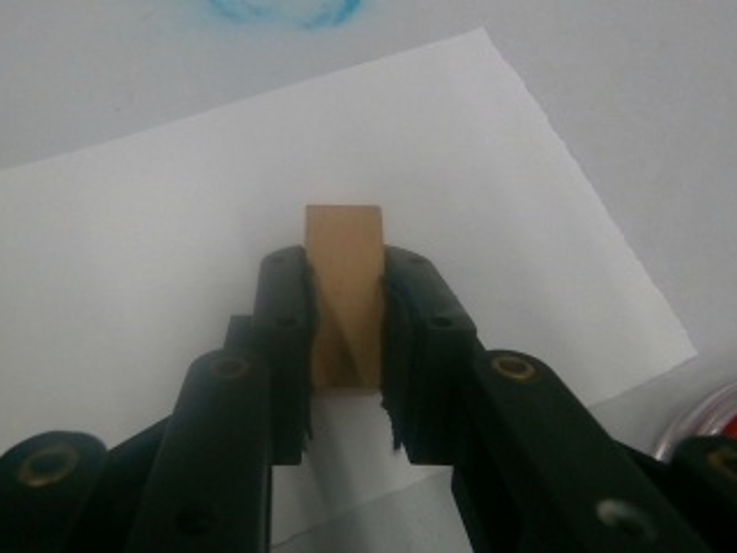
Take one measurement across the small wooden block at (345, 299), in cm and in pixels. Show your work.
Physical size ≈ 3.4 cm
Endpoints: (345, 206), (345, 385)
Size in the image = 385 − 206 = 179 px
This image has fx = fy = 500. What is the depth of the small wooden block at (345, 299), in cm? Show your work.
Distance from the camera = focal length × physical size / size in the image = 500 × 3.4 / 179 = 9.5 cm
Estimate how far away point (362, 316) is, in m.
0.092
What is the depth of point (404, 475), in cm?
10.5
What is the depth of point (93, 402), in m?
0.107
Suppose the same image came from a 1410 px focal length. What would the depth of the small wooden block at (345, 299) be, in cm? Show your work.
Distance from the camera = focal length × physical size / size in the image = 1410 × 3.4 / 179 = 26.8 cm
